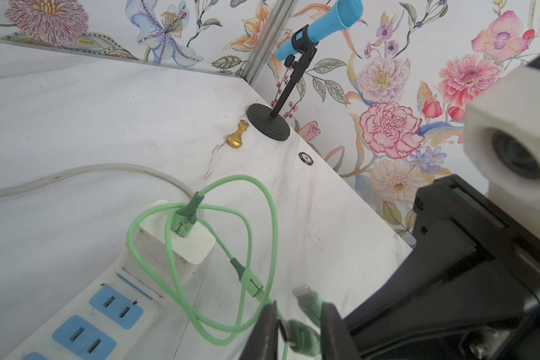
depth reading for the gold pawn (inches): 18.3
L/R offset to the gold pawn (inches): left: 4.7
